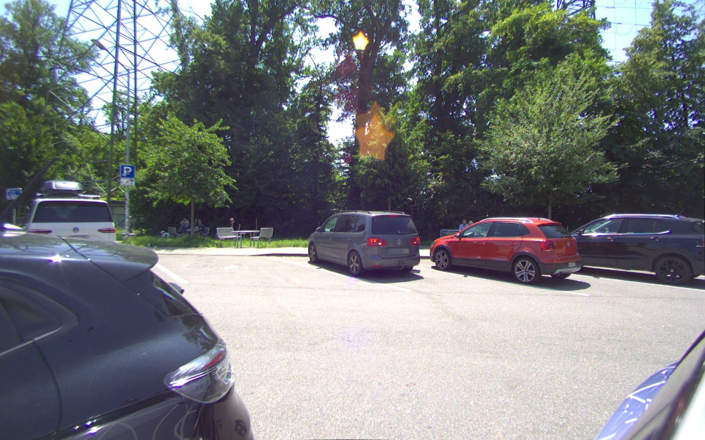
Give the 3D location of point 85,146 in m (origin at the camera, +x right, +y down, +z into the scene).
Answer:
(-41.79, -10.70, 58.14)

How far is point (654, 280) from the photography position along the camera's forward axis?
8570 millimetres

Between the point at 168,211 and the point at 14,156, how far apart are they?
10.7 meters

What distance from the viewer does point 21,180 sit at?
2725 cm

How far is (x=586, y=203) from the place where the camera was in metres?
20.4

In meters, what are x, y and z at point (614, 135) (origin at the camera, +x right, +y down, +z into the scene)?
(15.81, -4.57, 21.60)

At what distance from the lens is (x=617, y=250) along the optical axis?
30.4ft

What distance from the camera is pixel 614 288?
7604 millimetres

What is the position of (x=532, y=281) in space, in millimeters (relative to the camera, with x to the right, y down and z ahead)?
(4146, 1427, 8160)

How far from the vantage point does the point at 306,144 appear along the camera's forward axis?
26188 mm

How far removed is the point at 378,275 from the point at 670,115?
21515 mm

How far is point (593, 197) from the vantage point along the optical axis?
694 inches

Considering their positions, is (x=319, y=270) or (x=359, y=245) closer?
(x=359, y=245)

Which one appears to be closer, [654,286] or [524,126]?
[654,286]

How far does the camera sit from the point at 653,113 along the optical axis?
2469cm

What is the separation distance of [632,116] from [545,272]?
19429 millimetres

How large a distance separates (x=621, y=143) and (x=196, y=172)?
23.6 metres

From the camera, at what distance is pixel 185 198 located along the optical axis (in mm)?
17424

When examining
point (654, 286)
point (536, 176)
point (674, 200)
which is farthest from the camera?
point (674, 200)

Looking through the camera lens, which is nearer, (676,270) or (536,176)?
(676,270)

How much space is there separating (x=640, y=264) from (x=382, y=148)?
11.8m

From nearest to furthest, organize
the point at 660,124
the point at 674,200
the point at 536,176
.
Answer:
the point at 536,176, the point at 674,200, the point at 660,124

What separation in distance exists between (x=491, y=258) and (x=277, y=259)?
6717mm
